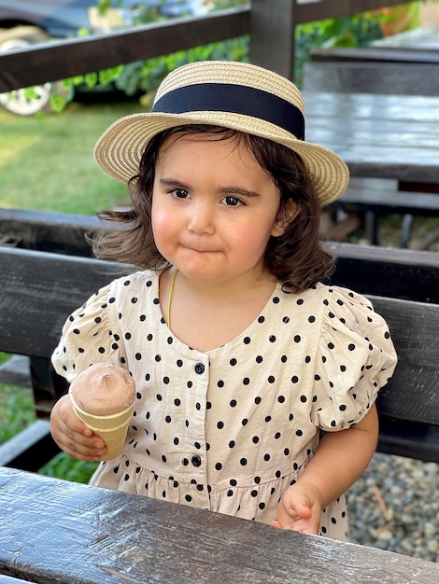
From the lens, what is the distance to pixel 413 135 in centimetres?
327

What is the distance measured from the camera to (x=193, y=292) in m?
1.66

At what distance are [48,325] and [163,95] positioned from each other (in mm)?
639

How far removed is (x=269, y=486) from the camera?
5.37 feet

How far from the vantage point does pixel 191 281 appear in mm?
1671

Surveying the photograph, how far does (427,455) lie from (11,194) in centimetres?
545

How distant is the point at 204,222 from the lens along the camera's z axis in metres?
1.43

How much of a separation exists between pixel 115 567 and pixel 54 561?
72 millimetres

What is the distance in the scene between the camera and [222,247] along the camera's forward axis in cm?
146

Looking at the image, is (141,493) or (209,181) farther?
(141,493)

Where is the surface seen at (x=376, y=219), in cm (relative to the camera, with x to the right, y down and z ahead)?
(92, -43, 487)

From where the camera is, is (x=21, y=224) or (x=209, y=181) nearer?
(x=209, y=181)

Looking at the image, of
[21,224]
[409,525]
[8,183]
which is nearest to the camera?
[21,224]

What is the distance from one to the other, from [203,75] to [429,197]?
3018 millimetres

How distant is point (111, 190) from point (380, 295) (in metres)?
5.07

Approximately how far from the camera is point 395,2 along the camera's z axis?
575cm

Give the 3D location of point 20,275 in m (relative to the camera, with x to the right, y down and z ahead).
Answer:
(-0.46, -0.04, 1.90)

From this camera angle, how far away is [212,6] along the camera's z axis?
7.53m

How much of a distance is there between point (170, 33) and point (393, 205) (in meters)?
1.45

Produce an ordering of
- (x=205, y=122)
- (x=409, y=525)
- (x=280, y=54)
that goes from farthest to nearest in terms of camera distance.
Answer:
(x=280, y=54), (x=409, y=525), (x=205, y=122)

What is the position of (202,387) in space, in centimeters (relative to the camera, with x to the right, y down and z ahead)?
(-3, 18, 160)

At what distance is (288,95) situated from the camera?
4.93 ft

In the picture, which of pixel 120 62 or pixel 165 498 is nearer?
pixel 165 498
